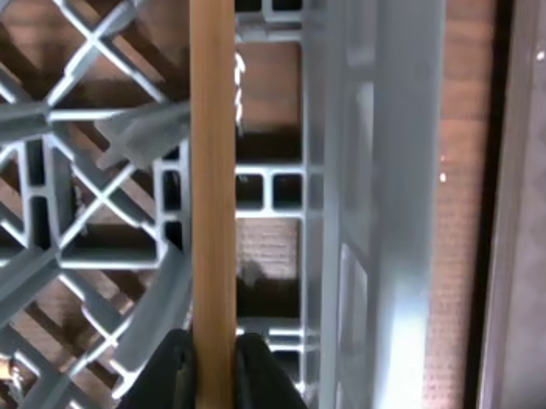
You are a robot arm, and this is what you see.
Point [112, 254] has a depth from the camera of 185 mm.
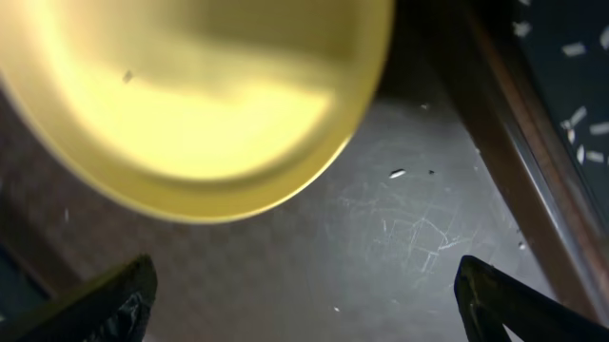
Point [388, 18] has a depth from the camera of 125 mm.
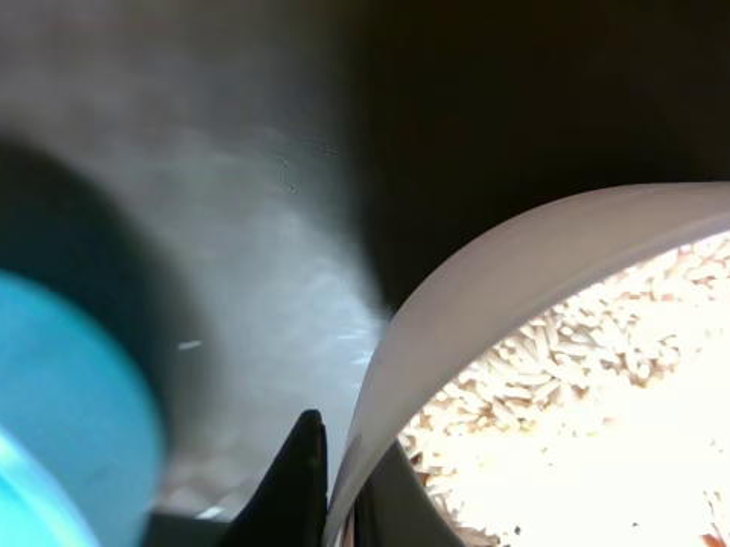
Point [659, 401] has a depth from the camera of 122 mm.
